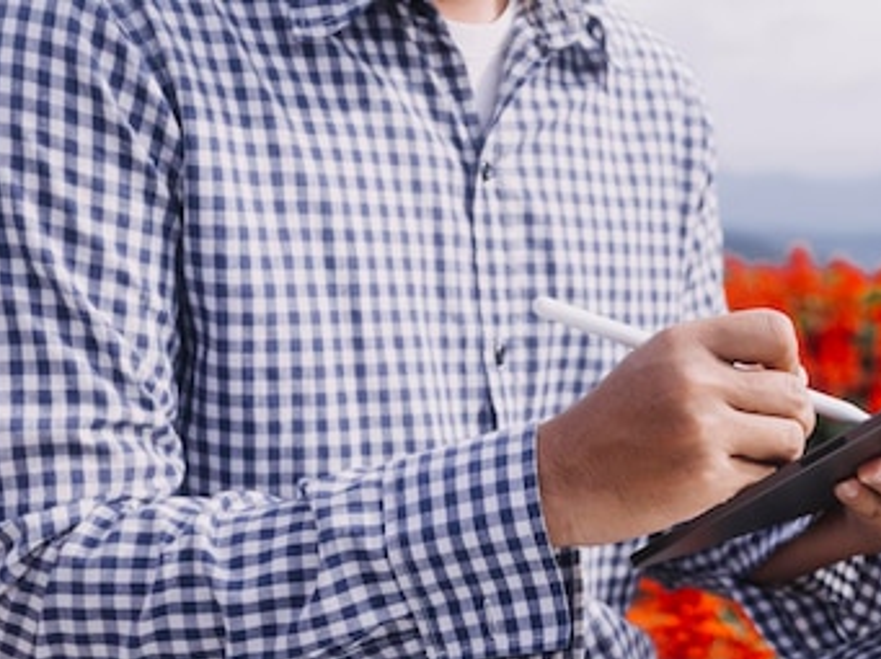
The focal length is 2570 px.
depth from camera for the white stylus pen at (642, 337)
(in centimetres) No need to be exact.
109 centimetres
